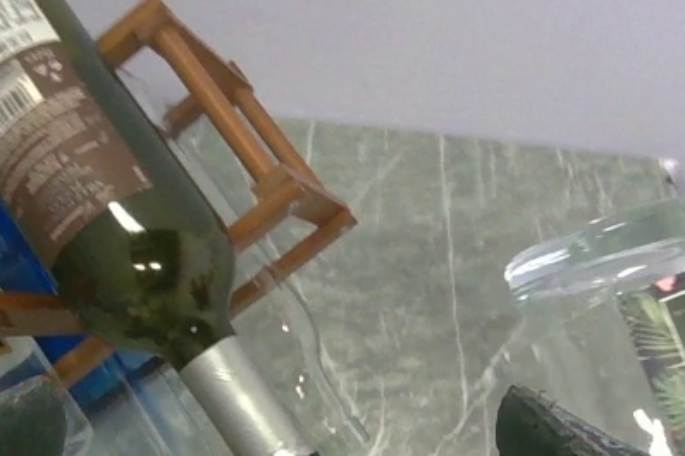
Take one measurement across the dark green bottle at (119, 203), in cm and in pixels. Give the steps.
True size: about 6.8 cm
Opposite edges: (41, 257), (181, 162)
Size in pixels = sqrt((181 - 41)^2 + (257 - 162)^2) = 169 px
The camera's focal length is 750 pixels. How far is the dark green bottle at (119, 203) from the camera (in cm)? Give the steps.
Distance = focal length * true size / size in pixels = 750 * 6.8 / 169 = 30.2 cm
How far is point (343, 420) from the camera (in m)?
0.571
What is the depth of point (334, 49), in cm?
65.1
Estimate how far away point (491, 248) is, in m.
0.726
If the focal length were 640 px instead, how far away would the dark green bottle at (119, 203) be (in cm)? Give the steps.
Distance = focal length * true size / size in pixels = 640 * 6.8 / 169 = 25.8 cm
